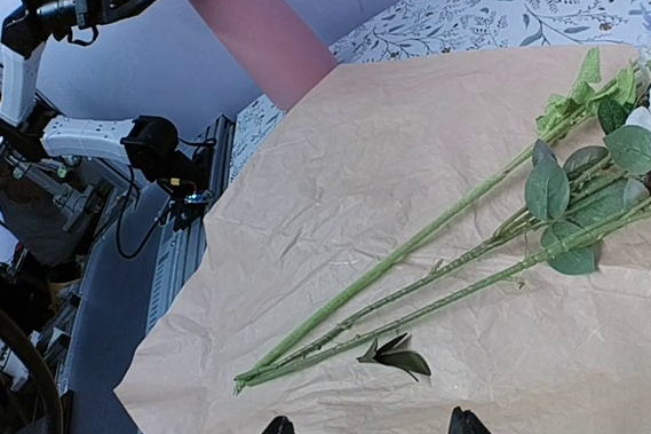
1. If the camera turned away from the green leaf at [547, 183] by mistake, from which edge of the view would the green leaf leave, right or left?
a) right b) left
a
2. With x increasing rightward, is the step dx from the image centre to the paper at [598, 375] positive?
a) yes b) no
a
3. Does hugging the left side of the frame give less or more clearance from the green leaf than hugging the right side?
a) less b) more
b
